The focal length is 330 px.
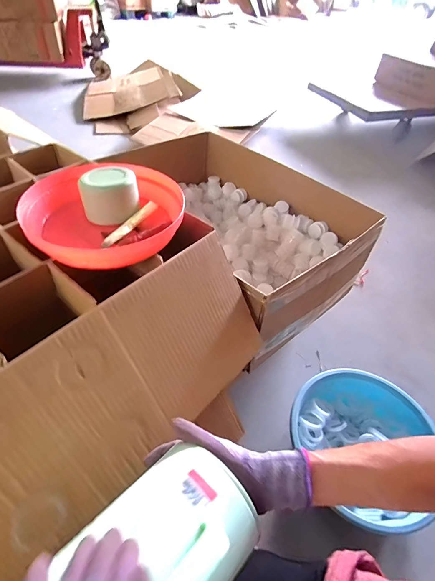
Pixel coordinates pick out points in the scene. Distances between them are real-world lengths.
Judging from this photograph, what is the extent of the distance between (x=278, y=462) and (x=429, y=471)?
0.502ft

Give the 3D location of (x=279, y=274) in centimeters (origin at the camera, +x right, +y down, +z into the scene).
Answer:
(16.2, -4.2, 86.5)

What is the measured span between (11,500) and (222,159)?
97.4 cm

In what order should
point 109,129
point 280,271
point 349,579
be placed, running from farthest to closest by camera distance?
point 109,129
point 280,271
point 349,579

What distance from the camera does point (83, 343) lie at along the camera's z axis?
1.256ft

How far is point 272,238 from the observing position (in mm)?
903

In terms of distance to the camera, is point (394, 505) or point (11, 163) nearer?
point (394, 505)

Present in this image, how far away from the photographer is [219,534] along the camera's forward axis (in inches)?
10.92

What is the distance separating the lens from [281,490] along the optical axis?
0.332 metres

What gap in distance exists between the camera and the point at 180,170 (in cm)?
106.0

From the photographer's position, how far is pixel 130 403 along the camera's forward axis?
1.385ft

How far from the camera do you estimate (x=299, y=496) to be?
333mm

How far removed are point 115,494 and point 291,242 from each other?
0.683 meters

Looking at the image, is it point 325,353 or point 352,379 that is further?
point 325,353

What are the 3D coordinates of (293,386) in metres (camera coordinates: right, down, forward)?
(0.238, 0.299, 1.032)

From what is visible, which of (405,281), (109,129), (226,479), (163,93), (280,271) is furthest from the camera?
(163,93)

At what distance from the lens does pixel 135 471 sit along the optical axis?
0.424 metres

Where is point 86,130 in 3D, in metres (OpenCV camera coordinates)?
(-0.858, -1.046, 2.158)

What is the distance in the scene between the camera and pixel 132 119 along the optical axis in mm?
2245

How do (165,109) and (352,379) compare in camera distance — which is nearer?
(352,379)

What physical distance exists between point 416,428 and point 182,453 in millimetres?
796

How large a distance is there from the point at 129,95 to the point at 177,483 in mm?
2797

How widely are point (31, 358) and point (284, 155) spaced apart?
2475 millimetres
